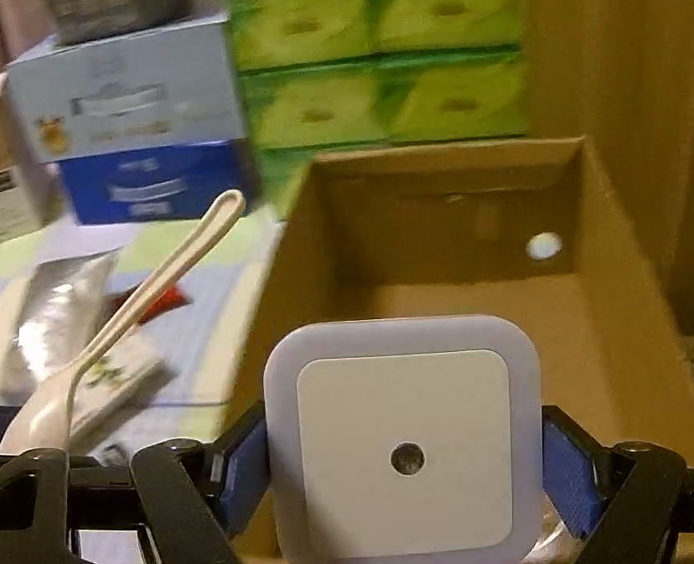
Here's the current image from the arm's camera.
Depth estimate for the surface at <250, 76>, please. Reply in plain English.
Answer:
Relative to the camera, the surface at <250, 76> sits at a depth of 0.568 meters.
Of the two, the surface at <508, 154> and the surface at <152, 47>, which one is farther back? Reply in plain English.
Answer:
Comparing the surface at <152, 47> and the surface at <508, 154>, the more distant object is the surface at <152, 47>.
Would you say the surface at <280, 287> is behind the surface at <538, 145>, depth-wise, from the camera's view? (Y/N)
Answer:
N
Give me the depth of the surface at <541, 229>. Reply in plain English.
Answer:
From the lens, the surface at <541, 229> is about 0.493 meters away.
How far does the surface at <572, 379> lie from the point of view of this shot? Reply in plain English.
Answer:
The estimated depth of the surface at <572, 379> from the camera is 0.431 meters.
